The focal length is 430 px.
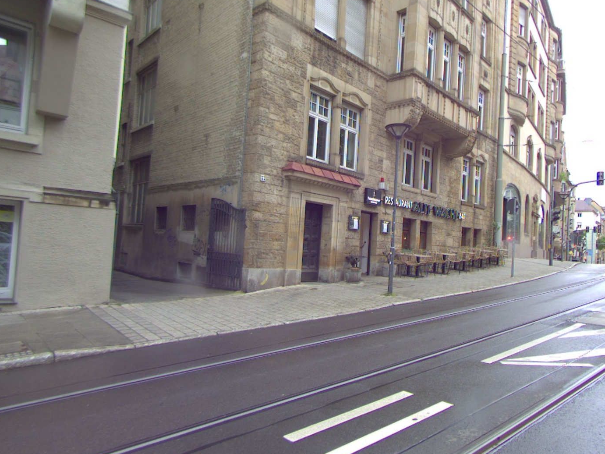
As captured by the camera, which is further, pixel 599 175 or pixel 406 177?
pixel 599 175

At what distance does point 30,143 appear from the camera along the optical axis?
7784mm

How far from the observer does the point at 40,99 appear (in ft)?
25.0

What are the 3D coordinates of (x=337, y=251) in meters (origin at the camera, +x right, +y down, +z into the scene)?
(1.09, 0.72, 13.21)

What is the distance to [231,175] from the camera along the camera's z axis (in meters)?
11.4

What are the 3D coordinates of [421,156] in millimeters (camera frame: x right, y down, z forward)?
(4865, -2761, 17489)

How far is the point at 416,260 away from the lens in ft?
47.8

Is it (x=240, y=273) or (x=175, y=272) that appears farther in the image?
(x=175, y=272)

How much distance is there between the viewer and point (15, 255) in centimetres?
764

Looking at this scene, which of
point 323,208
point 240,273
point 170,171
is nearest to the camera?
point 240,273

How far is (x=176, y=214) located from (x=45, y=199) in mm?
5919

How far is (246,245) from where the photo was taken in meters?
10.9

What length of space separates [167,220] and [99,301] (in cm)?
604

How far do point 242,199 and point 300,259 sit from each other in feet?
9.46

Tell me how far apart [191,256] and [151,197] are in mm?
3632

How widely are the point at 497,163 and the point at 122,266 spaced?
59.6 ft

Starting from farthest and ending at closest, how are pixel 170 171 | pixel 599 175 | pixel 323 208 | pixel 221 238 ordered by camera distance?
pixel 599 175, pixel 170 171, pixel 323 208, pixel 221 238

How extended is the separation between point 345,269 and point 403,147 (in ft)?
19.7

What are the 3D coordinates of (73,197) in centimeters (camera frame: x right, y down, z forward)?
(-424, -52, 816)

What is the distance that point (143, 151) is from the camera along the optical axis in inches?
649

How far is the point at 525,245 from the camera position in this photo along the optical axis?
28.4 meters

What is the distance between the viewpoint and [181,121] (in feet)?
46.0

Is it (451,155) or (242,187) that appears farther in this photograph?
(451,155)
